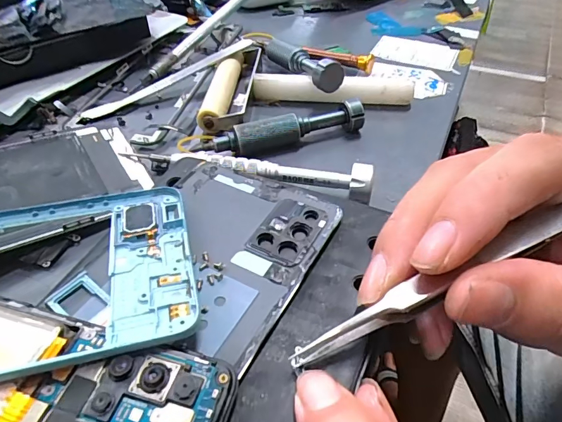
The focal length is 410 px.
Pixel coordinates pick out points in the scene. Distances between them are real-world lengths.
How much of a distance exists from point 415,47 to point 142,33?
203 millimetres

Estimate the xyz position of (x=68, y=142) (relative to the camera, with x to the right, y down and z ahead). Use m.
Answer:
(-0.114, -0.036, 0.218)

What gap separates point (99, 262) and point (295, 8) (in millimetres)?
316

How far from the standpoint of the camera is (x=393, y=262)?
0.124 metres

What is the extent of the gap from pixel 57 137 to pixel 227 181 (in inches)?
4.24

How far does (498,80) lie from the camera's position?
166.0 cm

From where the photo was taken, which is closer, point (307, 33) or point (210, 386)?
point (210, 386)

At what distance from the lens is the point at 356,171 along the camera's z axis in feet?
0.612

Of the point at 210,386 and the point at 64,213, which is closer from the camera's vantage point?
the point at 210,386

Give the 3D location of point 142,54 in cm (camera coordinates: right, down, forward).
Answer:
(-10.2, -11.4, 29.8)

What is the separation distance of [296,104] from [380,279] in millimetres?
163

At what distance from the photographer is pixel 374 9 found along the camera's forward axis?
0.368 meters

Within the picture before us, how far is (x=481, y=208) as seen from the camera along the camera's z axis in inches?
4.52

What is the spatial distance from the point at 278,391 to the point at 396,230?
6.0 centimetres

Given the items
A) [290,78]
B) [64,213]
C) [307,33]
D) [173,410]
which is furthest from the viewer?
[307,33]

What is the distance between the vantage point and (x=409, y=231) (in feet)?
0.417

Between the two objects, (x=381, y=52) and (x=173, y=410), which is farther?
(x=381, y=52)

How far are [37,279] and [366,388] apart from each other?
13.6cm

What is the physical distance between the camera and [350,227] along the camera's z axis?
163mm

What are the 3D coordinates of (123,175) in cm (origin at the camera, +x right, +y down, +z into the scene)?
(-7.9, -1.8, 20.6)

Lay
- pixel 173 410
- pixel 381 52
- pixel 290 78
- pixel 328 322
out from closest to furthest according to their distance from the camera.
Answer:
pixel 173 410
pixel 328 322
pixel 290 78
pixel 381 52

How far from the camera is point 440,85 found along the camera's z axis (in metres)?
0.269

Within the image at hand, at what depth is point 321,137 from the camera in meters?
0.234
